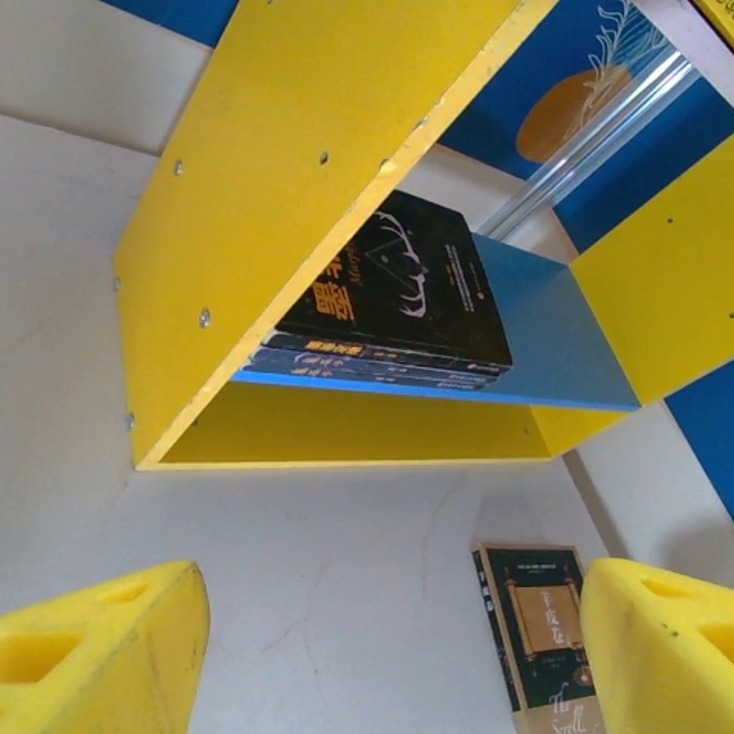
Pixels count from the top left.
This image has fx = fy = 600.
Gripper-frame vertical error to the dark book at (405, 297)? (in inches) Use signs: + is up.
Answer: -2.5
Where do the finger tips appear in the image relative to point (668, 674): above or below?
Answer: above
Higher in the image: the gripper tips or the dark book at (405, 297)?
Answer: the dark book at (405, 297)
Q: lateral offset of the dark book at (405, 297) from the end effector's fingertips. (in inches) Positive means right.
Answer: 0.4
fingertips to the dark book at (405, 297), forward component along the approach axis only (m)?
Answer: 0.319
